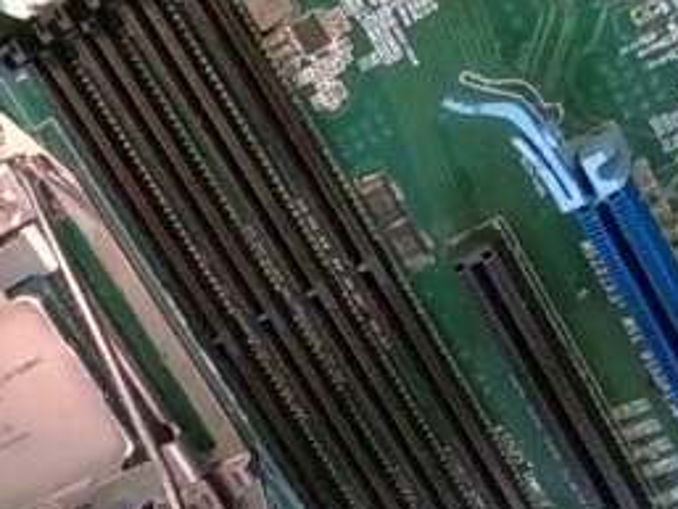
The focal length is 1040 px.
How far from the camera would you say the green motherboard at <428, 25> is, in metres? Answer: 0.170 metres
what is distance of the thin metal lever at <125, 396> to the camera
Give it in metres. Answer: 0.192 metres
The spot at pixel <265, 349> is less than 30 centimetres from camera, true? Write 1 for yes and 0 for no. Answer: 1
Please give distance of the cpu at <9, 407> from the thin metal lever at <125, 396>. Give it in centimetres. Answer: 2.6 centimetres
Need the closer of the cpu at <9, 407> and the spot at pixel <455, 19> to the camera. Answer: the spot at pixel <455, 19>
